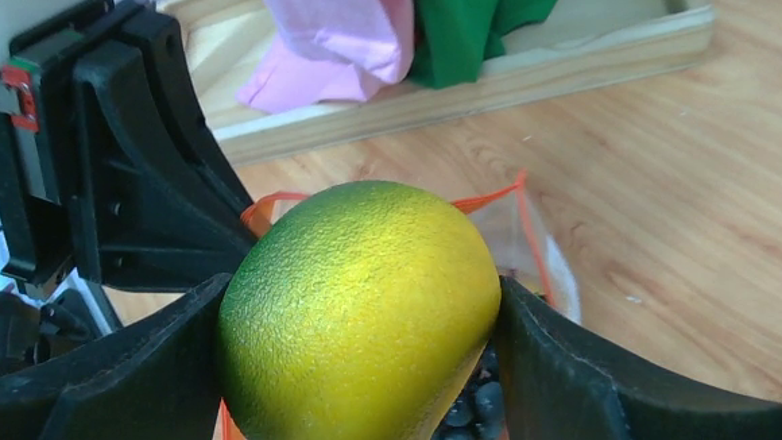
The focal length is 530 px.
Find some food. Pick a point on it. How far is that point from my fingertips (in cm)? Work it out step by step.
Where the fingertips would meet: pixel (364, 289), depth ≈ 14.9 cm
Food: pixel (359, 311), depth ≈ 10.8 cm
Forward = object depth - fingertip depth = 10.8 - 14.9 = -4.1 cm
Right of the fingertips ≈ 0.1 cm
Down from the fingertips ≈ -0.1 cm
Distance = √(forward² + right² + down²) = √((-4.1)² + 0.1² + (-0.1)²) = 4.1 cm
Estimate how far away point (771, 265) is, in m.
0.363
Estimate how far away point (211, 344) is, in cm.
12.3
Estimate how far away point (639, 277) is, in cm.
39.0
